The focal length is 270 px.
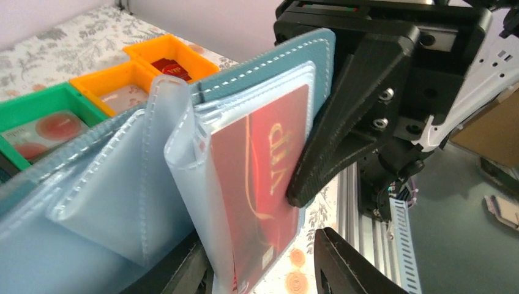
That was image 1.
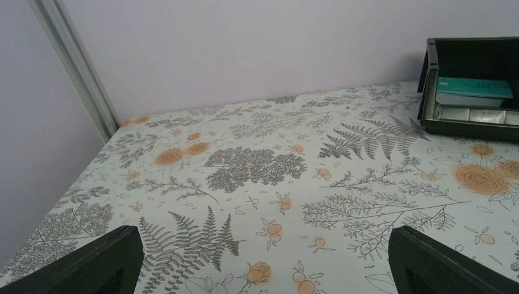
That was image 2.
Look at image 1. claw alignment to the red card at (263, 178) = Left 0.1 cm and up 2.0 cm.
